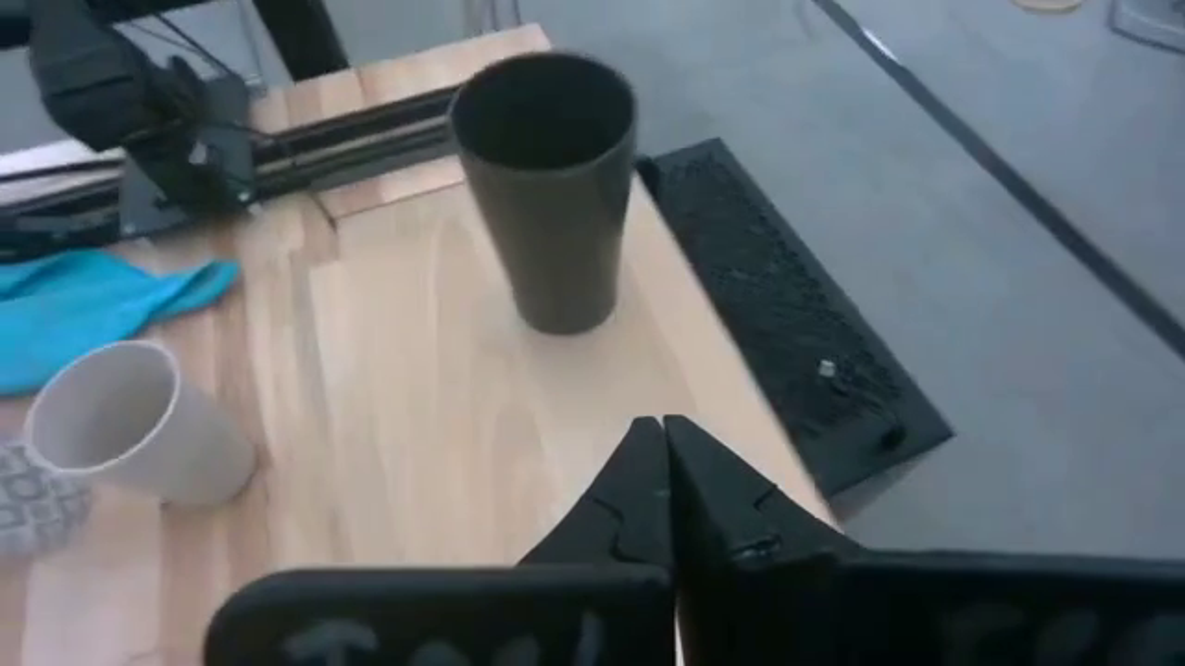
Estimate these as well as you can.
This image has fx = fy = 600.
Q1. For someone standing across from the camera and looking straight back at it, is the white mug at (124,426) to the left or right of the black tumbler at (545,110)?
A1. Right

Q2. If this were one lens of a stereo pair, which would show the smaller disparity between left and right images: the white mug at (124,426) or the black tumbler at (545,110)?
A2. The white mug

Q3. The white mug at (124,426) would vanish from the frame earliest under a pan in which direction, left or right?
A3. Right

